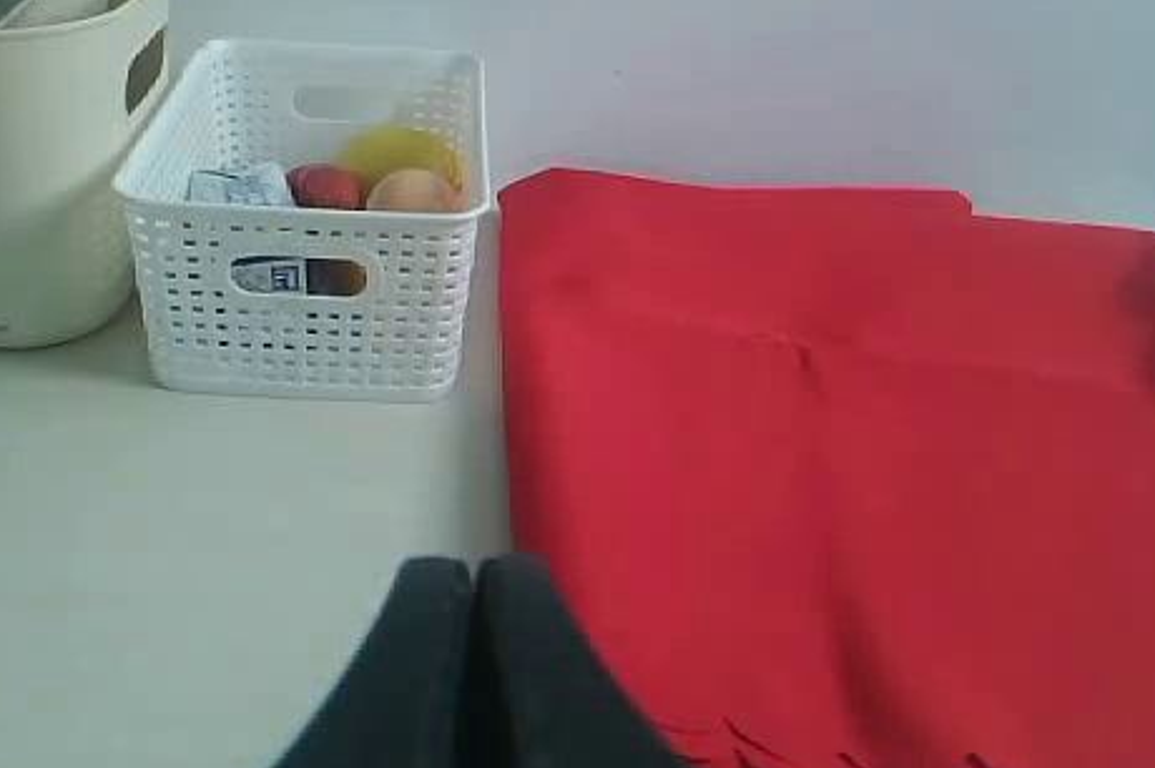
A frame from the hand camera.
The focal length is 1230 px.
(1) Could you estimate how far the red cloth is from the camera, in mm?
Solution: 470 millimeters
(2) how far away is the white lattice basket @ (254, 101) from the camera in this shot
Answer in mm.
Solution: 660 millimeters
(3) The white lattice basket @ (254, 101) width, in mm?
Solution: 132 millimeters
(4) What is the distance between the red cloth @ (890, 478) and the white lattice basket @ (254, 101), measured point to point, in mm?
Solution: 375 millimeters
